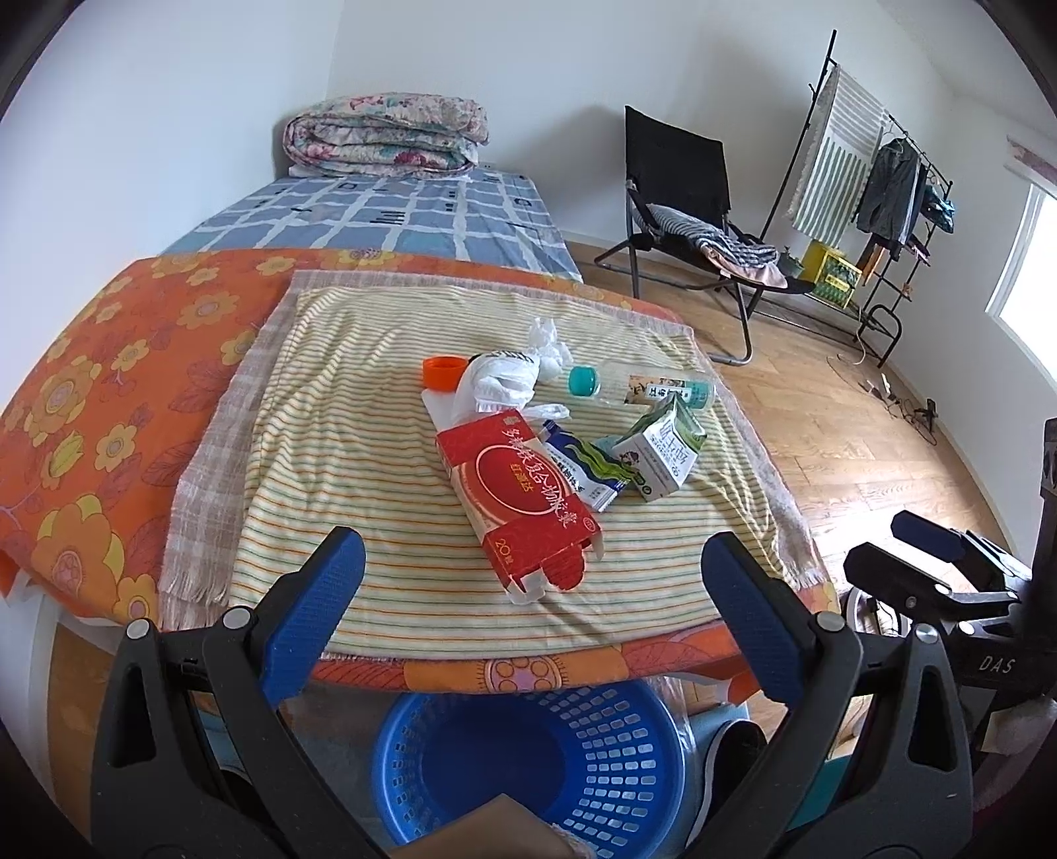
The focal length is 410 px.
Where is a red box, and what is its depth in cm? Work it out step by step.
Position in the image: (534, 529)
Edge pixels: (473, 527), (565, 479)
Apparent size = √((565 − 473)² + (527 − 479)²) = 104 px
Real size ≈ 7.8 cm
Depth = focal length × real size / apparent size = 410 × 7.8 / 104 = 30.8 cm
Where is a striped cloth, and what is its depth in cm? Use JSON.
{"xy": [343, 448], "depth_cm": 32.8}
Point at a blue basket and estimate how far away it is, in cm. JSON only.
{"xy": [596, 762], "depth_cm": 34.5}
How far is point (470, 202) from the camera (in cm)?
107.7
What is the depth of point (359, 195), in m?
0.985
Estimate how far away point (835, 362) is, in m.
1.779
